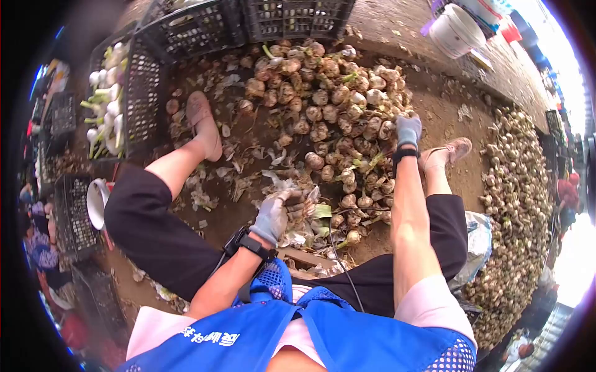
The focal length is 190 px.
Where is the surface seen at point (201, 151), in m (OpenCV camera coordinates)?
(-0.289, -0.084, 0.445)

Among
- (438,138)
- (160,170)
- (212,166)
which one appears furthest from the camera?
(438,138)

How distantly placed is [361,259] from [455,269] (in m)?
0.387

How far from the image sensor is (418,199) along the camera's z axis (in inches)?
13.11

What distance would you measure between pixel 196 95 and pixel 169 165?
29.2 centimetres

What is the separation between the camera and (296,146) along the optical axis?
61.0cm

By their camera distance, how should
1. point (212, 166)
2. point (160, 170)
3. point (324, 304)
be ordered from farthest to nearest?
point (212, 166) > point (160, 170) > point (324, 304)

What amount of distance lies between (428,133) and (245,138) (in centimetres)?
69.5

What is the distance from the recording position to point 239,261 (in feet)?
1.048

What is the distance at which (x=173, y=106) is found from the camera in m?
0.495

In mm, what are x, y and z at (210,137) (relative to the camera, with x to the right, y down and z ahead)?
(-291, -132, 490)

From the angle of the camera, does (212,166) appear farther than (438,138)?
No

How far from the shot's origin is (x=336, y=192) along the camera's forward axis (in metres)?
0.625

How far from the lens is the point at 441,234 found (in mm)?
339

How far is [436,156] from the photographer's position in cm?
56.1

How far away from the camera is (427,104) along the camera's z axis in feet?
2.089

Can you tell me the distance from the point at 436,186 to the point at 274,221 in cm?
47.9

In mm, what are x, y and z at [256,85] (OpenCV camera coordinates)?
(-161, -288, 497)

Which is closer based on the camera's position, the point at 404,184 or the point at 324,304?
the point at 324,304

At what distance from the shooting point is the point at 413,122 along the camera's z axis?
16.59 inches

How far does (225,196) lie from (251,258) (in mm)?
345

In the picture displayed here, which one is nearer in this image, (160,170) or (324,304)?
(324,304)

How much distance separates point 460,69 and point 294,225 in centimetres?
97.8
